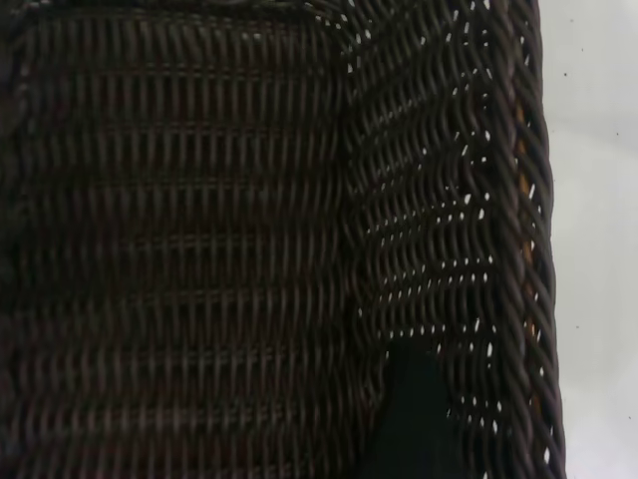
farther of the surface at <1, 329> and the surface at <620, 294>:
the surface at <620, 294>
Euclidean distance the surface at <583, 296> to the surface at <1, 329>:
0.225 m
the surface at <596, 209> distance from viewpoint:
0.264 m
viewer distance to the surface at <609, 98>:
0.268 m
distance the surface at <609, 98> to the surface at <580, 177>:
0.038 m
the surface at <580, 177> camera depth:
0.263 m
